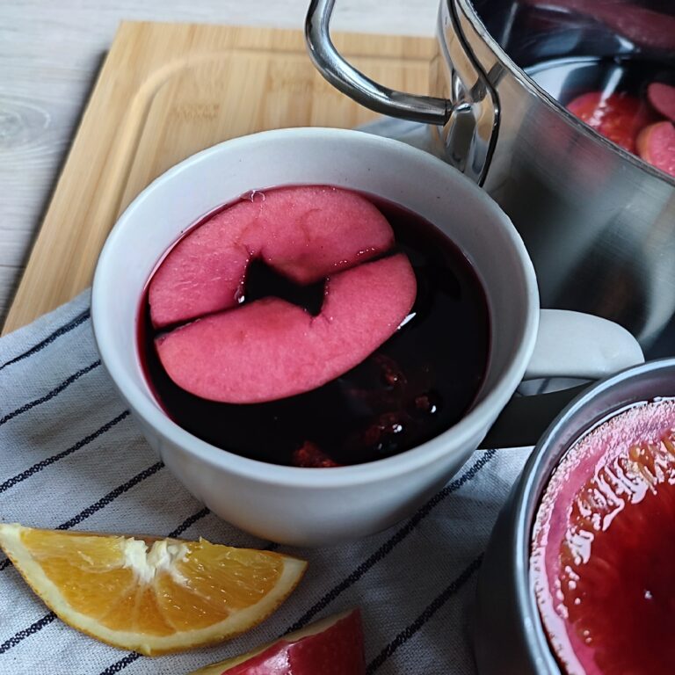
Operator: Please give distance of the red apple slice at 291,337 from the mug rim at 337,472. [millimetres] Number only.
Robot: 44
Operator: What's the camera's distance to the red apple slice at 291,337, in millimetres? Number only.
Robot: 276
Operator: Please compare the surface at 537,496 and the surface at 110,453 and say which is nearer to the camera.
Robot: surface at 537,496
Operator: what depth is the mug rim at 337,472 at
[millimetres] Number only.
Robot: 244
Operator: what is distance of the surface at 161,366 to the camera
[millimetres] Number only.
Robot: 274
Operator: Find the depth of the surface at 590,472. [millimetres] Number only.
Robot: 260
